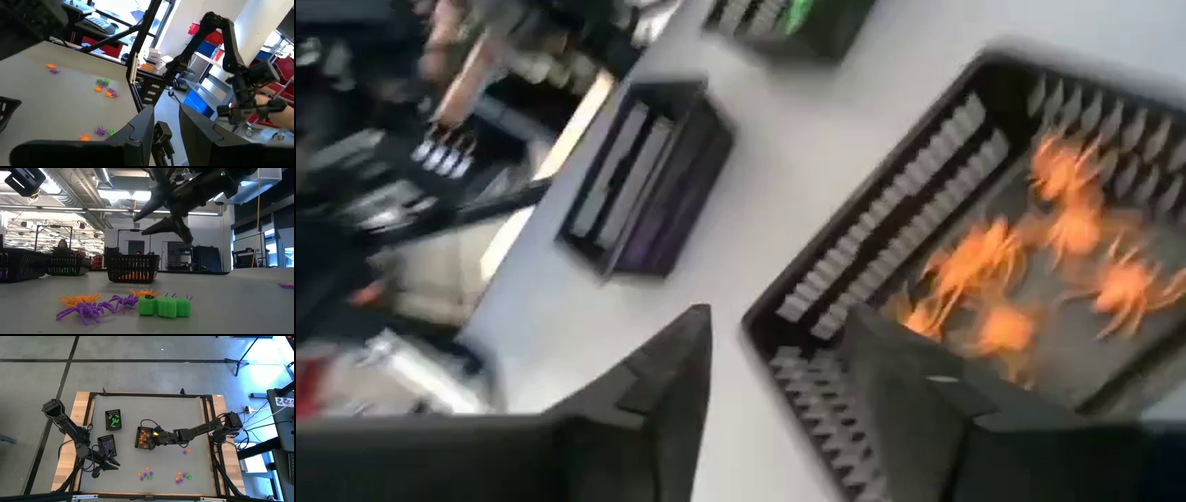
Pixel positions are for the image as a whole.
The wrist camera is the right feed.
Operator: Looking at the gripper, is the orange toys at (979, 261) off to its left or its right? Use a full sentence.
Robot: The side of the gripper that the orange toys at (979, 261) is on is the right.
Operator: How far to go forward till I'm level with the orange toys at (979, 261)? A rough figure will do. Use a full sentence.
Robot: Looking down the gripper's axis, the fingertips are behind the orange toys at (979, 261) by 8 centimeters.
